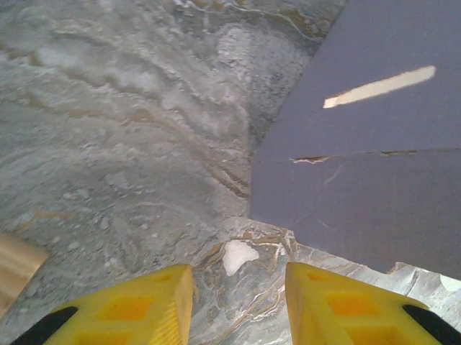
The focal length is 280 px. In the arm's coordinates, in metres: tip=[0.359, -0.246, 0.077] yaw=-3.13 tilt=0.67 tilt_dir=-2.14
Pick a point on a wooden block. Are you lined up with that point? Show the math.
Wooden block: pixel (21, 259)
Going straight down, the gripper lands at: (192, 249)
Error right in the image: about -0.071 m
Error up in the image: about 0.003 m
Image right, in the arm's axes = (cos(yaw), sin(yaw)) = (cos(-3.13), sin(-3.13)) = (-1.000, -0.012)
Image up, in the arm's axes = (-sin(yaw), cos(yaw)) = (0.012, -1.000)
Move = error right * image right + error up * image up = -0.071 * (-1.000, -0.012) + 0.003 * (0.012, -1.000) = (0.071, -0.002) m
Goal = tip + move = (0.359, -0.246) + (0.071, -0.002) = (0.430, -0.248) m
Length of the move = sqrt(0.071^2 + (-0.002)^2) = 0.071 m
Lined up (within 0.02 m)? 0.071 >= 0.02, so no
